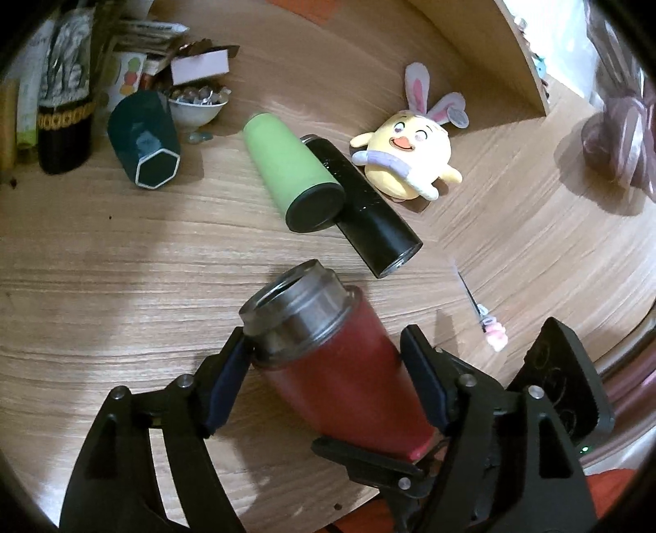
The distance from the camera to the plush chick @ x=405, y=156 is 15.2 in.
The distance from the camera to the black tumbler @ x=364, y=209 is 10.3 in.
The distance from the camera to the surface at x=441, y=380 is 3.0 in.
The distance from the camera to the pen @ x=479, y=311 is 15.1 in.
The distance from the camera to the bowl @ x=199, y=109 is 9.0 in.
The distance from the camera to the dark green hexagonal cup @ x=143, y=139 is 5.7 in.
